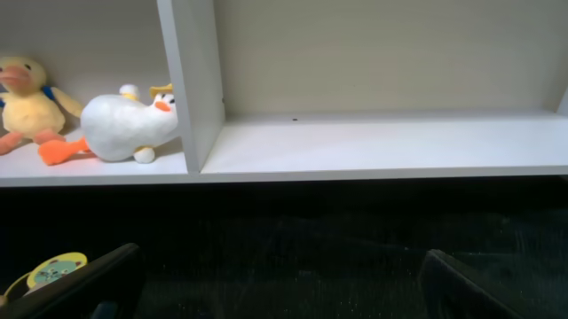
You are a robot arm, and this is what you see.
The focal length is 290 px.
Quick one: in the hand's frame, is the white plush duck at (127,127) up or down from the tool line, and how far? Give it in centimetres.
down: 4.3

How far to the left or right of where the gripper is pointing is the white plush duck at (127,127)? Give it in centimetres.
left: 17.5

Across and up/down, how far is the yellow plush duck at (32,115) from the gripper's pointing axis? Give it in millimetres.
left: 335, down: 52

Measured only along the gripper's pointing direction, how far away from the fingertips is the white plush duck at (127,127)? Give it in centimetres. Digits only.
22.2

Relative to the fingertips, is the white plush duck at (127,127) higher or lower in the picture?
higher

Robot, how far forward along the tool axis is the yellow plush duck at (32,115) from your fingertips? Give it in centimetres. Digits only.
28.4

